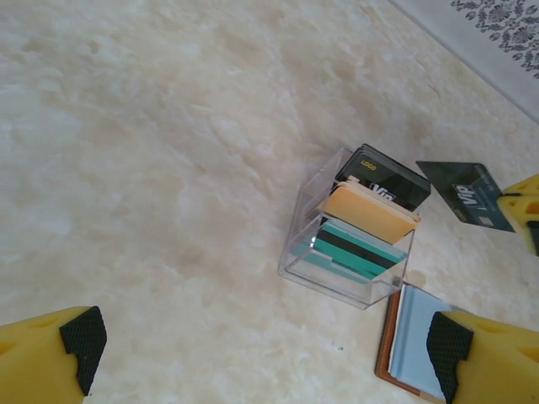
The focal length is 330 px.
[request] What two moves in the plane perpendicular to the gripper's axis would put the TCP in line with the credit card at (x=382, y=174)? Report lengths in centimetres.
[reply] Right 10.6 cm; down 3.6 cm.
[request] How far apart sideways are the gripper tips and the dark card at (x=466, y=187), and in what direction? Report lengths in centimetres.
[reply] Right 15.1 cm.
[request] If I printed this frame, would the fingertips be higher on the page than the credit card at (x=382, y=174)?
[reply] No.
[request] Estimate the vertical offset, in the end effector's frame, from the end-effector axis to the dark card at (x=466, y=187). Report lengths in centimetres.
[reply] Down 2.5 cm.
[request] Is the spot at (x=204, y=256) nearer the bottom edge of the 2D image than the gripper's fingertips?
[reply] No.
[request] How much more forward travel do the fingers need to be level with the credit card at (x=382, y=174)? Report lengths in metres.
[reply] 0.215 m.
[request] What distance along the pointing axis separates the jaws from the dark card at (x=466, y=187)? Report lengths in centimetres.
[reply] 16.1 cm.
